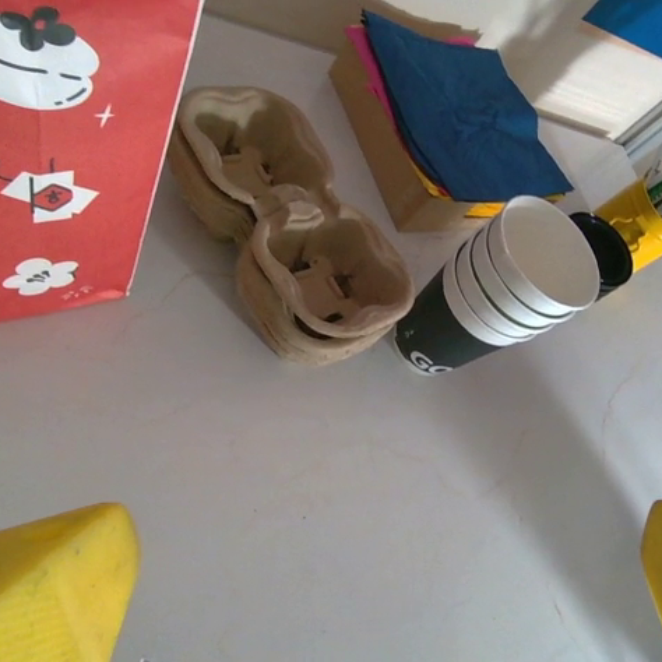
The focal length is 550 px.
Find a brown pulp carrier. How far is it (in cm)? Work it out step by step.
Position in the image: (281, 250)
Edge pixels: (190, 91), (365, 348)
Size in pixels = √((365 - 190)² + (348 - 91)²) = 311 px
Real size ≈ 21.6 cm
Distance = focal length · real size / size in pixels = 550 · 21.6 / 311 = 38.2 cm
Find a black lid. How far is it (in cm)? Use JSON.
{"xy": [616, 250], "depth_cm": 52.0}
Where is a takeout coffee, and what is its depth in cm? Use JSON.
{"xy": [504, 292], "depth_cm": 35.4}
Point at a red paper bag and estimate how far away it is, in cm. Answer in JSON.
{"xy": [57, 145], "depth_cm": 22.3}
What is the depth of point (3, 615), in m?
0.064
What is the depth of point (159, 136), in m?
0.249
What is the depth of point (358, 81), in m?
0.543
